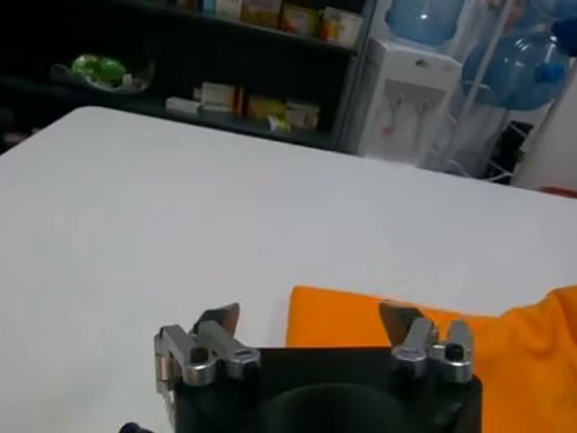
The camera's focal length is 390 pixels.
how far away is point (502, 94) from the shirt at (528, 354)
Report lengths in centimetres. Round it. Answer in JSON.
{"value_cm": 139}
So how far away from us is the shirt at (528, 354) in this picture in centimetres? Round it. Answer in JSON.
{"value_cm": 32}
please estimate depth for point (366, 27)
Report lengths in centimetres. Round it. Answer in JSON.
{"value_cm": 146}
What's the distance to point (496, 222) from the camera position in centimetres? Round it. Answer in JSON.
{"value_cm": 54}
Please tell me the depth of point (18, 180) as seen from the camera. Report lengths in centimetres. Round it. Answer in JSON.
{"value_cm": 42}
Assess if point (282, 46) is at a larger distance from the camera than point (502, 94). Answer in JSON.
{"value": true}
